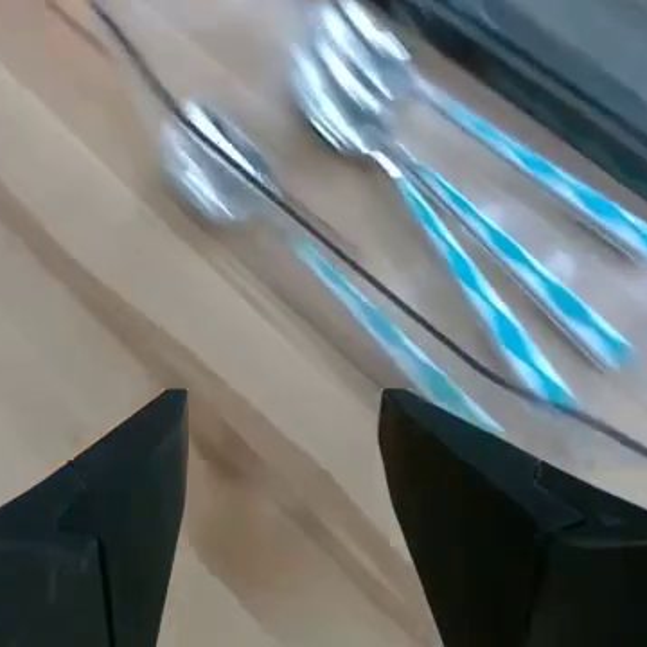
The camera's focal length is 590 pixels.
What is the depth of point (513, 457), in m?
0.078
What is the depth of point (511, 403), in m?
0.246
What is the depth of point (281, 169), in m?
0.293
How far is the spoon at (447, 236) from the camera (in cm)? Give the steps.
Actual size ≈ 22.3 cm
Opposite edges: (295, 48), (567, 385)
Size in pixels = √((567 − 295)² + (385 − 48)²) = 433 px
Depth = focal length × actual size ÷ size in pixels = 590 × 22.3 ÷ 433 = 30.4 cm
